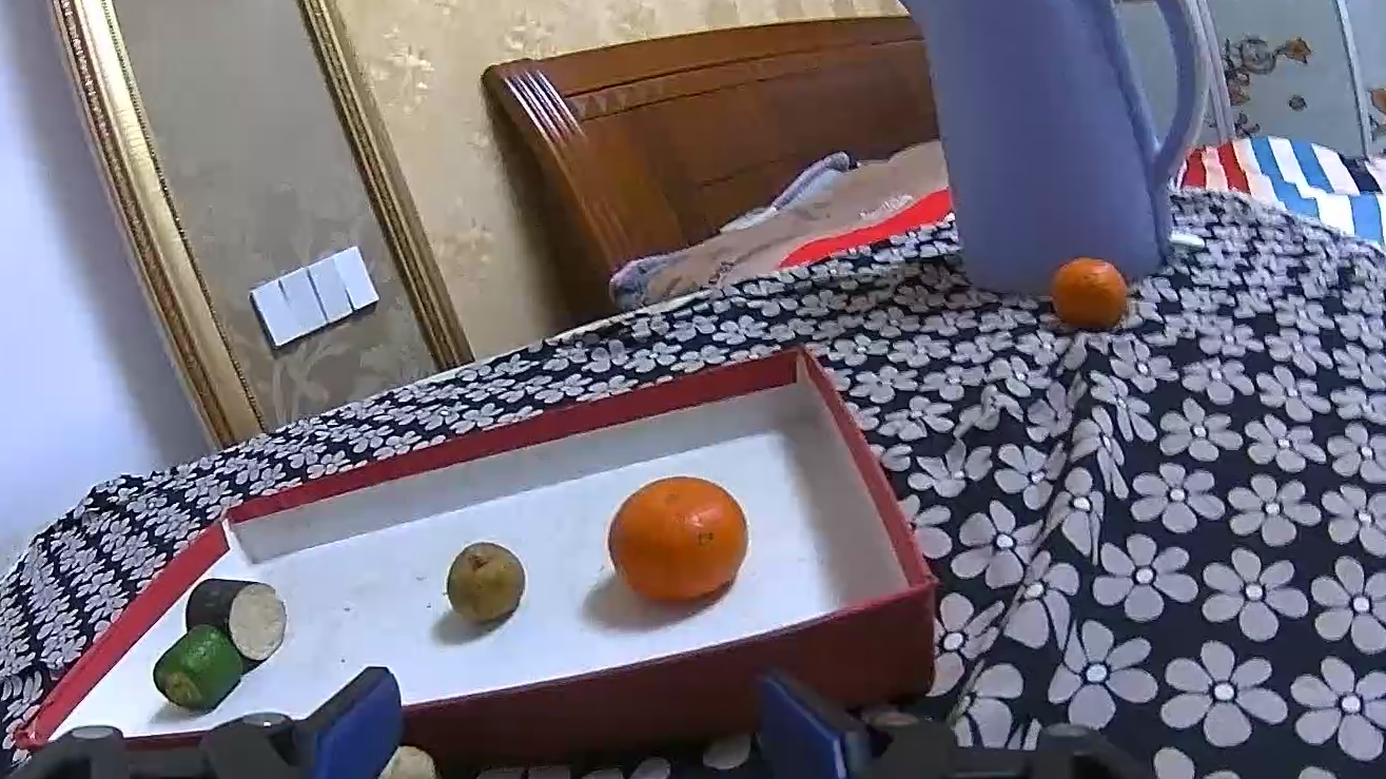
Query: After swapping the blue kettle with the yellowish-brown round fruit located at (487, 580), is the blue kettle on the right or left side of the yellowish-brown round fruit located at (487, 580), as seen by the camera?
(a) right
(b) left
Result: (b)
Query: With x increasing rightward, is the step dx from the blue kettle to the image centre positive?
(a) yes
(b) no
Result: (b)
Query: To swap the places of the cut stub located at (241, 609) and the small orange located at (681, 532), which way in the image must the cut stub move, left or right?
(a) right
(b) left
Result: (a)
Query: If someone behind the camera can't find the cut stub, should I say check to the left or right of the small orange located at (681, 532)?
(a) left
(b) right
Result: (a)
Query: Under the rule 'ignore the small orange located at (681, 532) unless it is the nearer of it and the blue kettle to the lens', is the small orange located at (681, 532) ignored?
(a) no
(b) yes
Result: (a)
